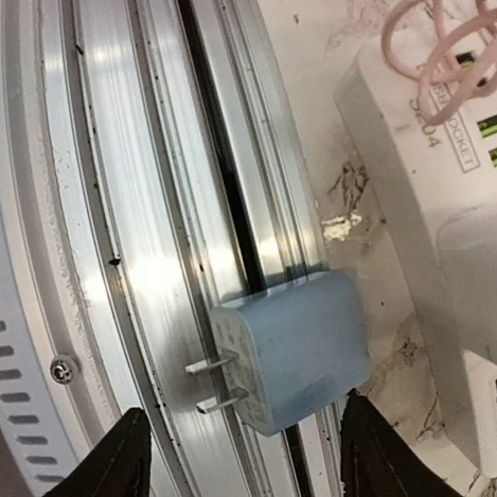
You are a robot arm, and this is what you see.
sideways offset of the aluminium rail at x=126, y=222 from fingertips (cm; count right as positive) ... -3.9
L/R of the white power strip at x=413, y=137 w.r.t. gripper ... right
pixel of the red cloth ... red cloth not found
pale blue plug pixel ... x=291, y=343
